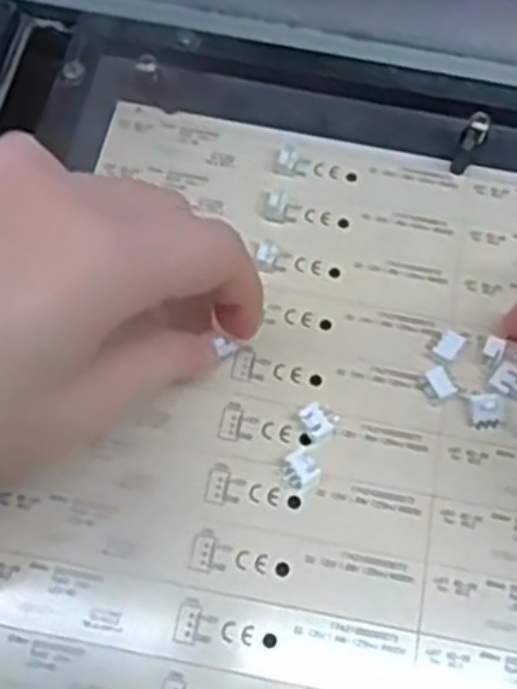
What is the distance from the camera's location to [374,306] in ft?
0.970

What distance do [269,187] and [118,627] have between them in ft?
0.503

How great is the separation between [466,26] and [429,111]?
44 millimetres

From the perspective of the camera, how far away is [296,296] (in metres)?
0.295

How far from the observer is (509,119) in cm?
31.8

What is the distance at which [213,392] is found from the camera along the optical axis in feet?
0.916

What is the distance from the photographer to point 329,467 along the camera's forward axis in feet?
0.889

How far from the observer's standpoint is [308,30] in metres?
0.334

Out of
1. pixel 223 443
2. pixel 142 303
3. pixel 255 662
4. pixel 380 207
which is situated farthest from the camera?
pixel 380 207

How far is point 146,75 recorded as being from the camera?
32.0cm

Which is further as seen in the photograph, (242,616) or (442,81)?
(442,81)

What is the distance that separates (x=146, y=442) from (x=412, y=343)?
0.300 ft

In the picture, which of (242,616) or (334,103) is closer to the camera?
(242,616)

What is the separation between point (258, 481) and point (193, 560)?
0.100 feet

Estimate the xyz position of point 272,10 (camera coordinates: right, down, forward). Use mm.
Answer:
(5, -129, 341)

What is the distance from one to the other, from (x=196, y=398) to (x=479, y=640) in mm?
110

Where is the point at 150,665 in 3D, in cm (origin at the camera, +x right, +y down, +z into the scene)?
(-3.0, 8.9, 24.7)

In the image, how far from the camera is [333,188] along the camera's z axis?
31.3 centimetres

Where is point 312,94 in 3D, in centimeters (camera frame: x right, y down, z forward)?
(2.0, -9.3, 32.6)

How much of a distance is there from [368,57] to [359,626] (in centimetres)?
20.2

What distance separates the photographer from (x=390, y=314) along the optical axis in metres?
0.294

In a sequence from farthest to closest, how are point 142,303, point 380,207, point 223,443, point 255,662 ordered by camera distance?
point 380,207
point 223,443
point 255,662
point 142,303

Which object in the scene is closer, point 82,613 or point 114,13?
point 82,613
